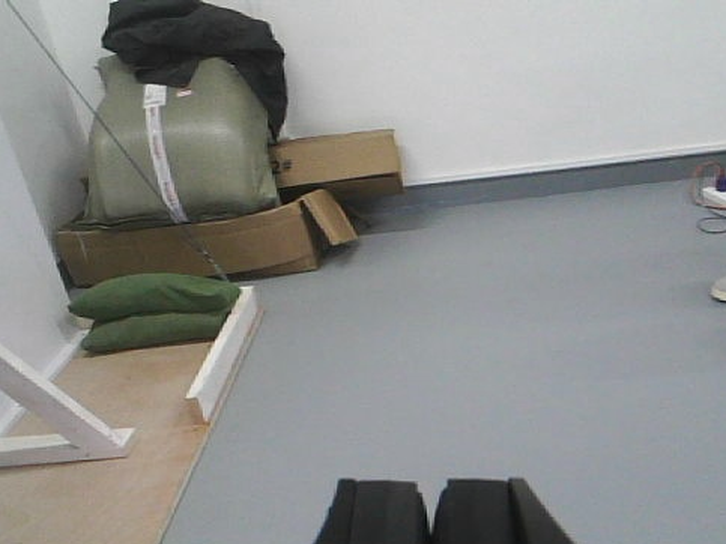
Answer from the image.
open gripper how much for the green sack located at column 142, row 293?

~0.12 meters.

